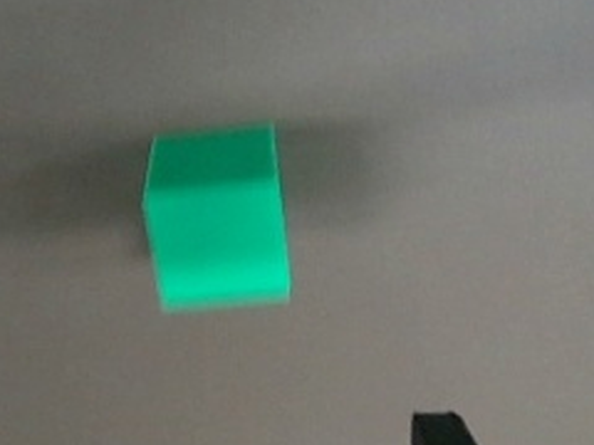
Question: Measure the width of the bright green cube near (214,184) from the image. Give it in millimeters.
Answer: Just about 34 mm.

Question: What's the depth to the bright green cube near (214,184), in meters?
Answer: 0.240 m.

